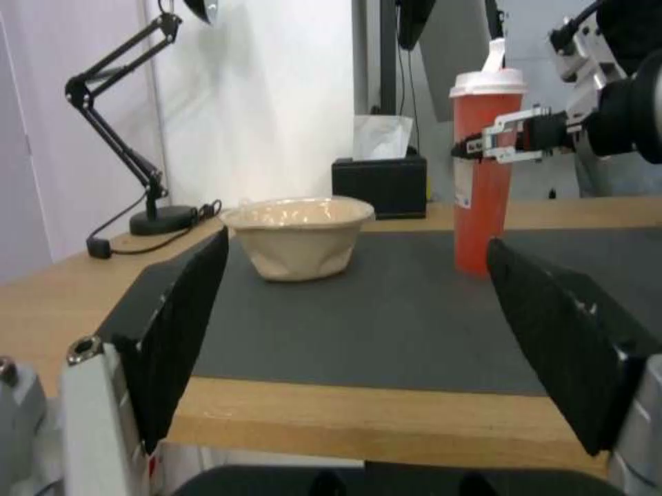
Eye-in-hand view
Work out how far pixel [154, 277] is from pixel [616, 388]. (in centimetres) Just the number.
12.0
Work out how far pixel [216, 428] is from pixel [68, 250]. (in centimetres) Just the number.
100.8
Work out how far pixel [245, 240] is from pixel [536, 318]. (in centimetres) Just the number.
38.9
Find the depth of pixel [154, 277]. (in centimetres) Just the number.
9.8
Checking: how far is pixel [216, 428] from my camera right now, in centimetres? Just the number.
27.4
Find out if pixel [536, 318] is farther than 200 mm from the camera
No.
